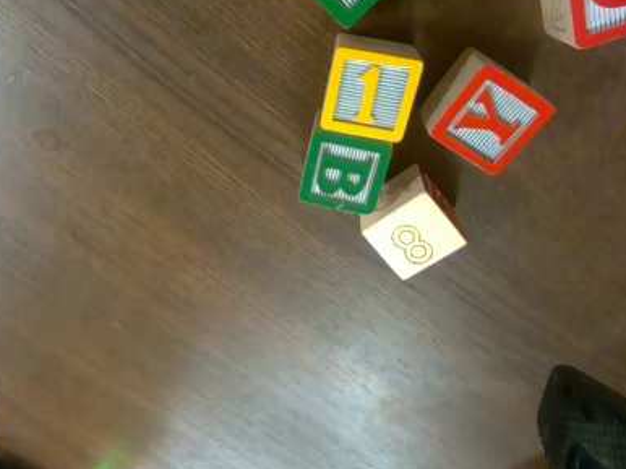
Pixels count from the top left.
Question: What's the depth of the yellow cube seen at (375, 67) in this frame (millimeters)?
Answer: 179 millimeters

Question: What's the depth of the green cube seen at (347, 159) in this frame (millimeters)?
Answer: 197 millimeters

Question: Can you tell whether the green cube seen at (347, 159) is broader than 45 millimeters? Answer yes or no.
Answer: No

Question: Distance, the yellow cube seen at (375, 67) to the green cube seen at (347, 159) (millimeters)?
Answer: 35 millimeters

